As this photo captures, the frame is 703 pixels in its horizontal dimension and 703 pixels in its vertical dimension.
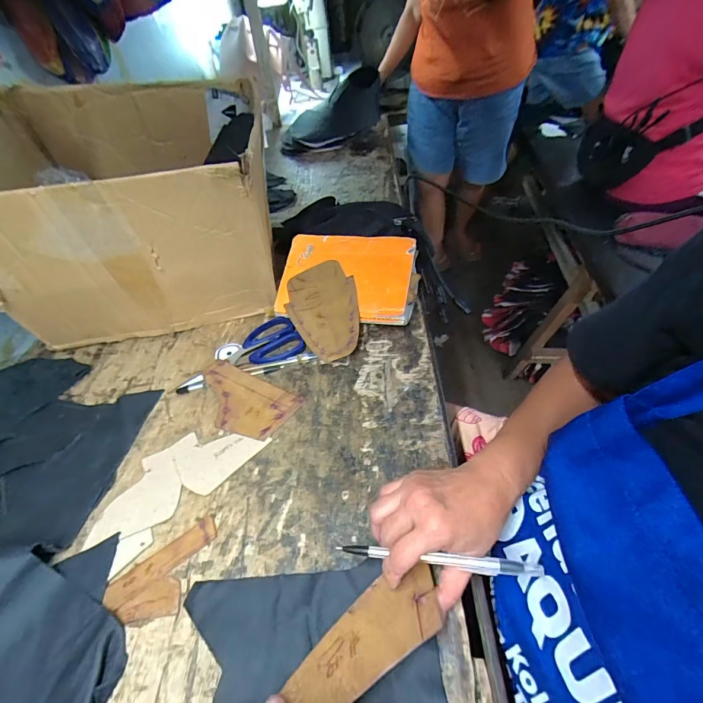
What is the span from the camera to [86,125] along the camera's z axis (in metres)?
0.586

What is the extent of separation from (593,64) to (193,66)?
1497 mm

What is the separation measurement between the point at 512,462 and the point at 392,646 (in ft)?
0.552

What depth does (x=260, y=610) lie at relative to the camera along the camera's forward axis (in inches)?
12.01

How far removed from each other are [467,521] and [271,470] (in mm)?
213

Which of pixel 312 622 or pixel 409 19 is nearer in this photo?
pixel 312 622

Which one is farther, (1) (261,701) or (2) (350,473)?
(2) (350,473)

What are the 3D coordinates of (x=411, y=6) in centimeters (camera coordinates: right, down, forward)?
(18.6, -106.5, 110.9)

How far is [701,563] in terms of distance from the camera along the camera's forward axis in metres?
0.186

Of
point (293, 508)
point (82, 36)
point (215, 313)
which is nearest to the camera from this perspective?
point (293, 508)

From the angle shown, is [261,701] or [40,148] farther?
[40,148]

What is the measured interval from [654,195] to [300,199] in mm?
935

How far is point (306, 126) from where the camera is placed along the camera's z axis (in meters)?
1.014

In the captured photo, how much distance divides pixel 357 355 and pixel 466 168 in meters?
1.184

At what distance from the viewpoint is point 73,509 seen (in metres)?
0.382

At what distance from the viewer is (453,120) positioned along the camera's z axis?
1248mm

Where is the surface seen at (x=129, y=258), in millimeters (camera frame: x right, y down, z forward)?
(-269, -113, 435)

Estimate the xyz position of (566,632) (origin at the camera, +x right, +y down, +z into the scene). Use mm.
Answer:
(149, 195, 249)

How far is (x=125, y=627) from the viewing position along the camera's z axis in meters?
0.305

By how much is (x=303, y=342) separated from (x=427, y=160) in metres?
1.159

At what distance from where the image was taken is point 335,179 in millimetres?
872

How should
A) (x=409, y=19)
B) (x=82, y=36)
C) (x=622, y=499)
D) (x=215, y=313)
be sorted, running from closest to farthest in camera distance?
(x=622, y=499), (x=215, y=313), (x=82, y=36), (x=409, y=19)

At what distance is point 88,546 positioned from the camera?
0.352 meters
